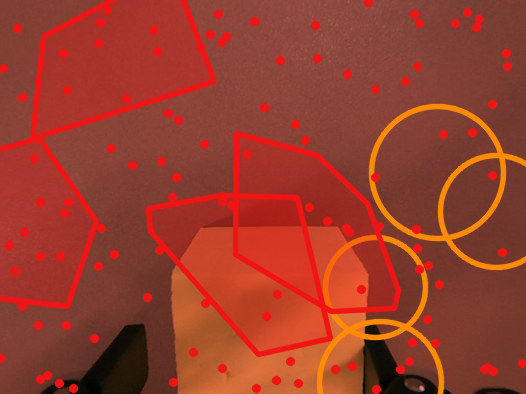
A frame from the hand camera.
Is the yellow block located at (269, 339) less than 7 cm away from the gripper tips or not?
Yes

